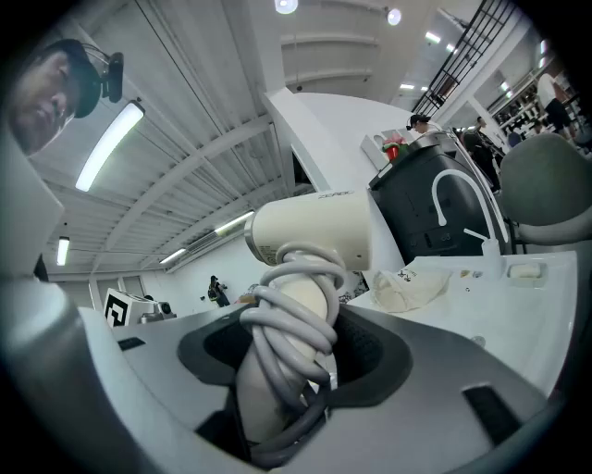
What distance separates the barrel at (309, 236) from the camera?
a) 10cm b) 19cm
a
Camera-to-spot at (268, 171) range?
a) 602cm b) 290cm
b
Measure the straight-line distance from the spot at (268, 171) to the barrel at (309, 236).
a) 523cm b) 861cm c) 318cm d) 193cm
c
